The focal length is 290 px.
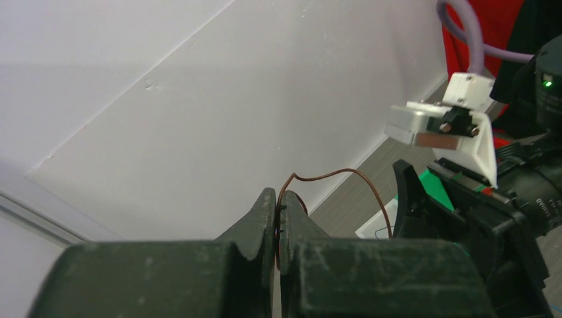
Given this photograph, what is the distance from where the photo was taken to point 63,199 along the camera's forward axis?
0.609 meters

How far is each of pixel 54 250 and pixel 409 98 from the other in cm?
103.1

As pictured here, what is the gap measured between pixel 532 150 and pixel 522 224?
90 mm

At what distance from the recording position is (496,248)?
0.166 m

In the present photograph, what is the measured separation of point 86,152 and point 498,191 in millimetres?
694

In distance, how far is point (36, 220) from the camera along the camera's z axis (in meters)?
0.575

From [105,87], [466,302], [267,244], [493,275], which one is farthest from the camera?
[105,87]

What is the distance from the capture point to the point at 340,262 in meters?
0.033

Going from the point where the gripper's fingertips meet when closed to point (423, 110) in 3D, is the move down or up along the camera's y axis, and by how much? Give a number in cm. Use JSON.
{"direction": "up", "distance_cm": 5.0}

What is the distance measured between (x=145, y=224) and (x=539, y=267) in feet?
2.394

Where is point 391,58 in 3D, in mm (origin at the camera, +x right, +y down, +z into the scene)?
(332, -306, 854)

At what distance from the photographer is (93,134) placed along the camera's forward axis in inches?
23.54

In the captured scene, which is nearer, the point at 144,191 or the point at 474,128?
the point at 474,128

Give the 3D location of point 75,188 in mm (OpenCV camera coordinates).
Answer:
(-442, 60, 612)

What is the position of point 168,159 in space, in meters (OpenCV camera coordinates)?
(-0.267, -0.002, 0.678)

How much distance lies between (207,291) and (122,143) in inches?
27.00

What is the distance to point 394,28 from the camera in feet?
2.711

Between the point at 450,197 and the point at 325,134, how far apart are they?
0.626m

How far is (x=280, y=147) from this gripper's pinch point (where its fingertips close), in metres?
0.646

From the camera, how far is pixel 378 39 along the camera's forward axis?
81.4 cm

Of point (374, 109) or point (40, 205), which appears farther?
point (374, 109)

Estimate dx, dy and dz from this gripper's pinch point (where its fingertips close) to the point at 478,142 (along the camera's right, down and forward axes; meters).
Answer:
(0.136, -0.030, 0.042)

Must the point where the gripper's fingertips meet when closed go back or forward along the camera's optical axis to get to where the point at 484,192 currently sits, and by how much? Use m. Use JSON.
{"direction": "forward", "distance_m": 0.050}

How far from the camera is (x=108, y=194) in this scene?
25.38 inches

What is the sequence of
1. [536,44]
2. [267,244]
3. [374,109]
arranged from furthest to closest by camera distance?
1. [374,109]
2. [536,44]
3. [267,244]

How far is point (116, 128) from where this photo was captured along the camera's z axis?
613 millimetres

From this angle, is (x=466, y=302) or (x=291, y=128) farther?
(x=291, y=128)
